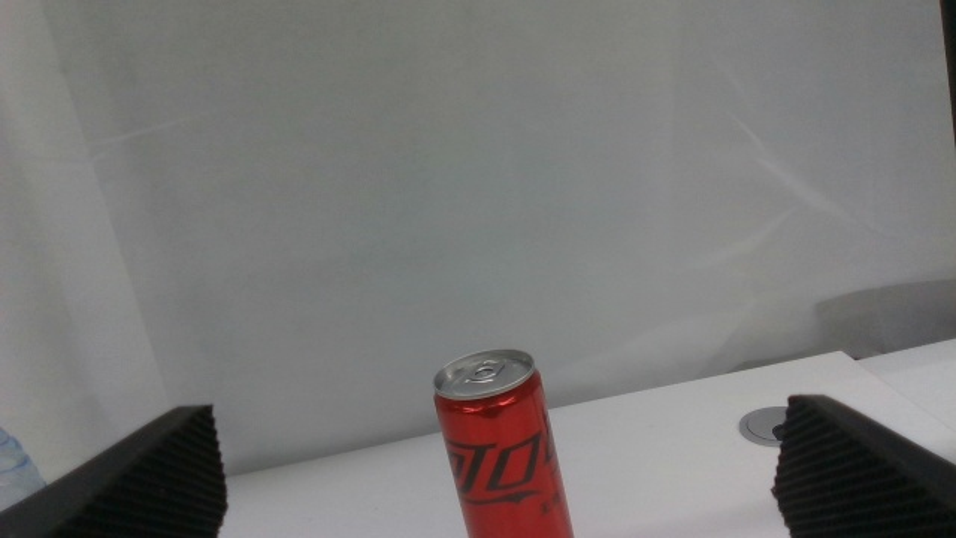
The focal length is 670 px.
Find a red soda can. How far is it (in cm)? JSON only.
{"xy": [501, 440], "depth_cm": 30.5}
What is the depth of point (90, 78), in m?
0.52
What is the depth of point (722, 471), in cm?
45.9
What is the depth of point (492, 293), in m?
0.59
